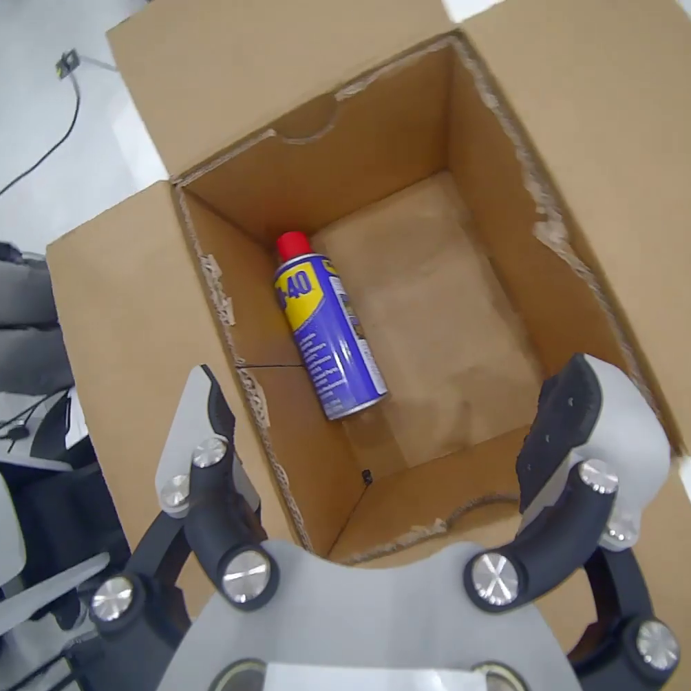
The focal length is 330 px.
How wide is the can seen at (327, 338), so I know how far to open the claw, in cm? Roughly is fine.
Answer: About 6 centimeters
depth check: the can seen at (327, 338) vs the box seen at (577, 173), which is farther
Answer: The can
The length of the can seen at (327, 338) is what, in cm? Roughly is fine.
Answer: About 20 centimeters
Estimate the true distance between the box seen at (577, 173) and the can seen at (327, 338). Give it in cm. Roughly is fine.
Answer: About 23 centimeters
